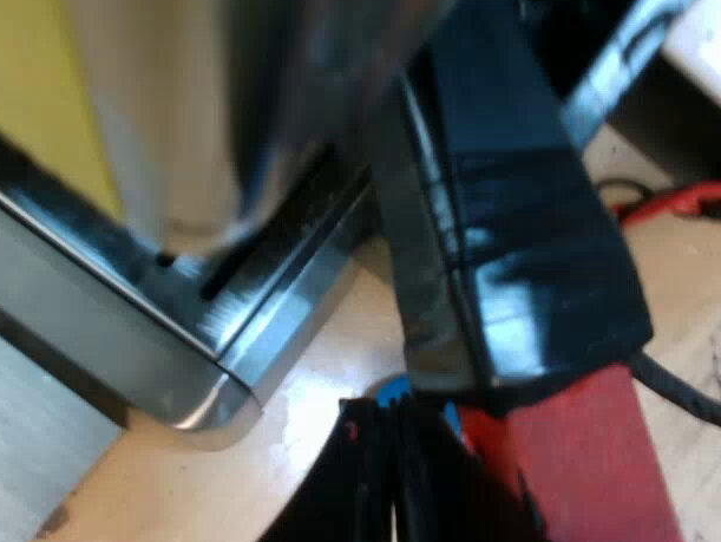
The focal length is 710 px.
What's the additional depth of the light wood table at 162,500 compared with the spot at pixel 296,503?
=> Approximately 16.6 cm
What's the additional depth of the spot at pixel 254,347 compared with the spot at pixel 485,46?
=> Approximately 10.8 cm
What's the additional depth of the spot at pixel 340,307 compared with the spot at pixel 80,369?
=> Approximately 7.2 cm
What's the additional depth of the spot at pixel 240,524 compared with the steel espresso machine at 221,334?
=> Approximately 4.3 cm
